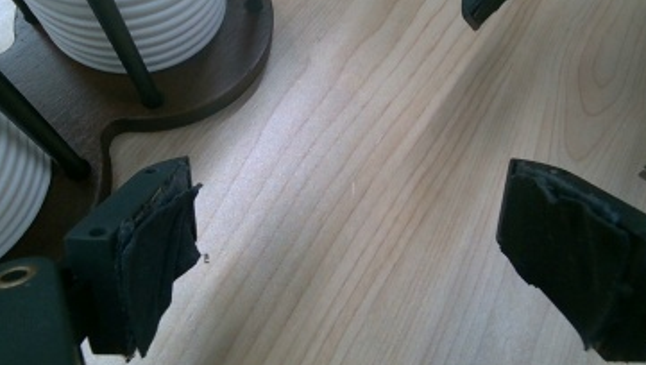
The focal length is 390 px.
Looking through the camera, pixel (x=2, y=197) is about 10.9 cm away.
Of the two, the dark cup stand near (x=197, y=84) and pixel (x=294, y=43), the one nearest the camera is the dark cup stand near (x=197, y=84).
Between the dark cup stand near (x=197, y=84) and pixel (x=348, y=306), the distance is 10.5 cm.
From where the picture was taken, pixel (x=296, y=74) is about 17.8 cm away.
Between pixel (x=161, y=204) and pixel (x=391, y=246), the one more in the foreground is pixel (x=161, y=204).
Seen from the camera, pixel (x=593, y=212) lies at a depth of 7.1 cm.
